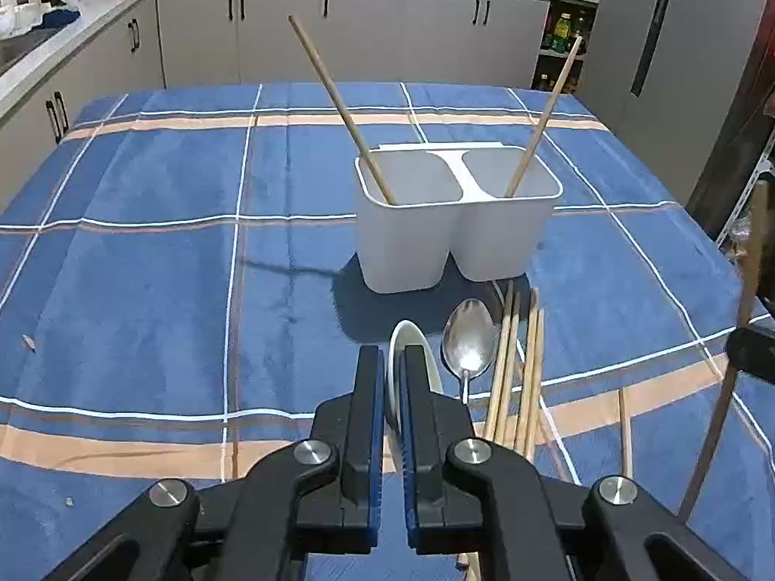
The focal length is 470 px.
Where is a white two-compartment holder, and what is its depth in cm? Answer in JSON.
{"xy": [401, 237], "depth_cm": 32.5}
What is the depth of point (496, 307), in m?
0.368
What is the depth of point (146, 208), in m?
0.415
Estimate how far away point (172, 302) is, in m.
0.334
